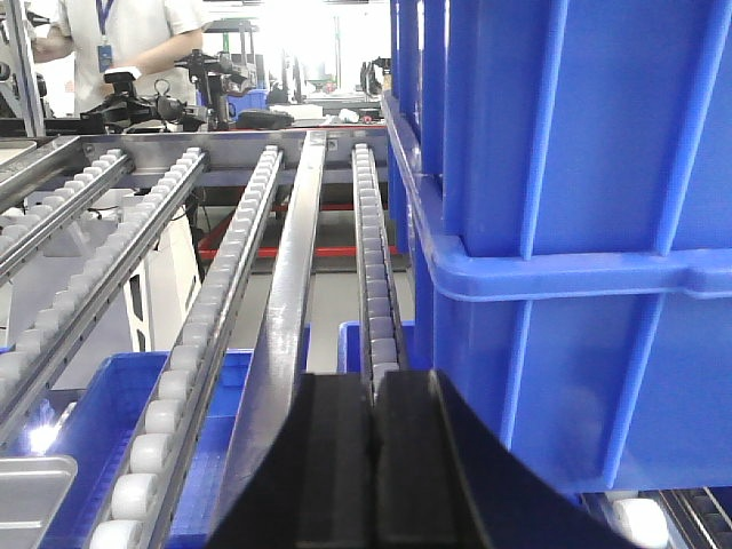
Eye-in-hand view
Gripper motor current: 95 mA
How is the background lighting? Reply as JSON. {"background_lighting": "bright, overexposed"}
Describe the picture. A dark gripper points toward a metal rack with rows of white rollers, with blue plastic bins on and below it and a person standing in the background.
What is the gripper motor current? The gripper motor current is 95 mA.
how far away is the large blue crate seen at column 573, row 206 from the camera in this shot
In mm, please. approximately 255 millimeters
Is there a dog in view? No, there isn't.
